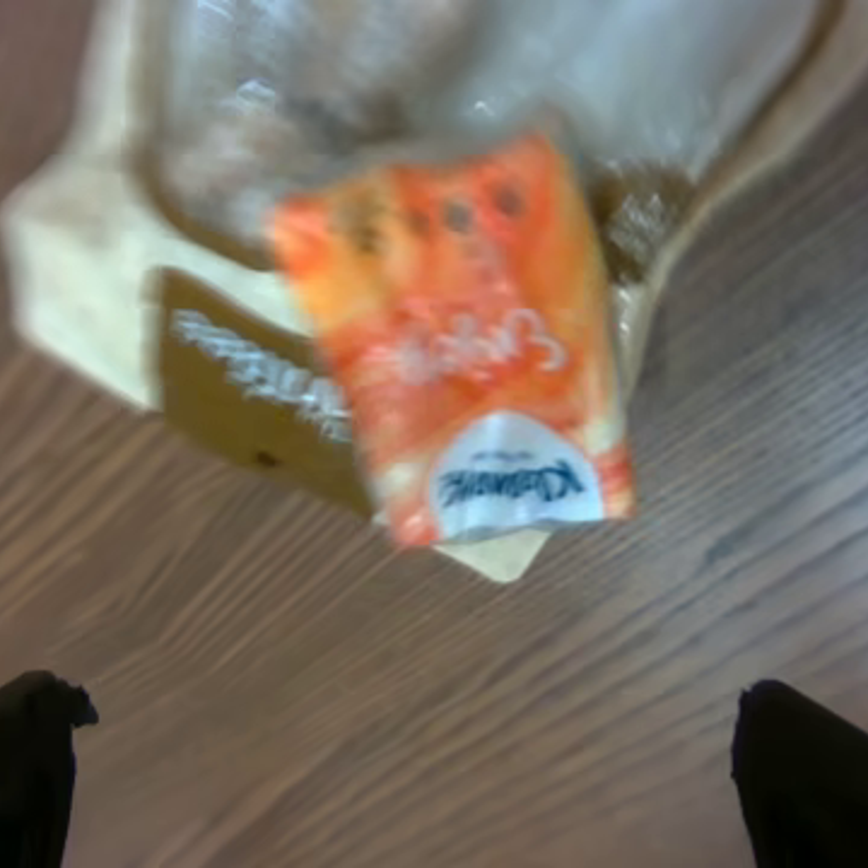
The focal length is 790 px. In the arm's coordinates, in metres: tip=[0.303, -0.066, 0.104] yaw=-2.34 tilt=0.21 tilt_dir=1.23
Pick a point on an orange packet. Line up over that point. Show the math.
Orange packet: at (442, 266)
Spot straight below the gripper: (488, 451)
Gap right in the image ≈ -0.009 m
Gap up in the image ≈ 0.036 m
Image right, in the arm's axes = (cos(yaw), sin(yaw)) = (cos(-2.34), sin(-2.34)) = (-0.696, -0.718)
Image up, in the arm's axes = (-sin(yaw), cos(yaw)) = (0.718, -0.696)
Move = gap right × image right + gap up × image up = -0.009 × (-0.696, -0.718) + 0.036 × (0.718, -0.696) = (0.032, -0.019) m
Goal = tip + move = (0.303, -0.066) + (0.032, -0.019) = (0.335, -0.085) m
Distance to move = √(0.032² + (-0.019)²) = 0.037 m
Lined up to begin with (within 0.02 m)? 0.037 ≥ 0.02, so no
